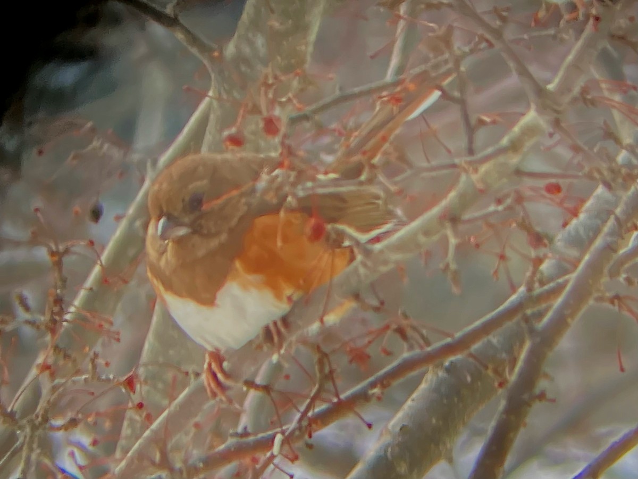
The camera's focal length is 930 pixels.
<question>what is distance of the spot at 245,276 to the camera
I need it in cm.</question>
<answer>34.9 centimeters.</answer>
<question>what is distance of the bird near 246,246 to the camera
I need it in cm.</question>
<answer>34.9 centimeters.</answer>
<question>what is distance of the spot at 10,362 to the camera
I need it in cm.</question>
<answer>40.3 centimeters.</answer>
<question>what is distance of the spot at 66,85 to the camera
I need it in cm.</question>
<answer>38.3 centimeters.</answer>
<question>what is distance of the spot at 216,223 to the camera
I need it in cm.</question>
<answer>35.1 centimeters.</answer>
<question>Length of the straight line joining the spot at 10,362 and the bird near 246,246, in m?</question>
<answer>0.130 meters.</answer>
